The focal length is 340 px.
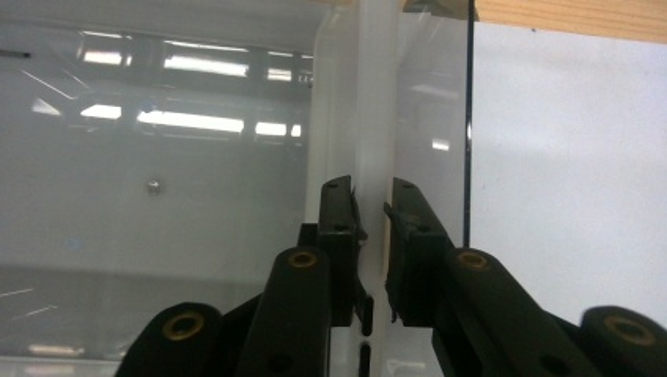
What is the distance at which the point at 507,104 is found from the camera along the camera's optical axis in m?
0.195

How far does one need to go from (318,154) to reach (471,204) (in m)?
0.087

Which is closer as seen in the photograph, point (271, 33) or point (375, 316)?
point (375, 316)

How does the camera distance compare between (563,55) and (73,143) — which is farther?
(563,55)

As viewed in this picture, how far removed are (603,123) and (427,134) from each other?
10.5cm

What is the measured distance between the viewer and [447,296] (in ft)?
0.227

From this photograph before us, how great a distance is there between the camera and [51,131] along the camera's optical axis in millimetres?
171

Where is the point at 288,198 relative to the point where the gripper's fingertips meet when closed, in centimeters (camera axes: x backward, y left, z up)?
(-6.4, 3.2, 0.1)

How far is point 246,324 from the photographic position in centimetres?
6.5

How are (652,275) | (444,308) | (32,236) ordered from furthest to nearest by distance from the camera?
(652,275), (32,236), (444,308)

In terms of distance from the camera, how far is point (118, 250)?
16.6 cm

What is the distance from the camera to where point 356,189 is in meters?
0.091

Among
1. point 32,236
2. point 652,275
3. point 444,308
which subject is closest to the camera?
point 444,308

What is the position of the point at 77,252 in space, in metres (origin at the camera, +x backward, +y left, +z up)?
(-0.165, 0.124, -0.031)

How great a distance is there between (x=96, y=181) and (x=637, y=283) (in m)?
0.291

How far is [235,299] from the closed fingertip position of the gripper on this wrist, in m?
0.093

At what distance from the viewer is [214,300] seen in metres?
0.167

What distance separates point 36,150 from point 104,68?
53mm

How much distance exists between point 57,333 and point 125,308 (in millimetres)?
31

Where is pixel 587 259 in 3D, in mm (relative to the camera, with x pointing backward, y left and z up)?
(-186, -140, -40)

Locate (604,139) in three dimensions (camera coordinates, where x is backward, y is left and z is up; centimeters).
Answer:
(-19.7, -15.8, 2.8)

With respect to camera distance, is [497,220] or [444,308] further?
[497,220]

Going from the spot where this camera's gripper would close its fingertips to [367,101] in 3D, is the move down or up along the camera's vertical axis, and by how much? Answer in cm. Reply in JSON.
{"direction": "up", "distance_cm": 2.9}

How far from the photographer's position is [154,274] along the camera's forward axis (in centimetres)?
16.6

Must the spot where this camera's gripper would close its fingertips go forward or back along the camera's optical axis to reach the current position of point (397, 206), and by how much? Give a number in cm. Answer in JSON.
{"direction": "back", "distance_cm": 2.4}

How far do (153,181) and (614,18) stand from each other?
0.310 meters

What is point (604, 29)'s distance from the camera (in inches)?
9.06
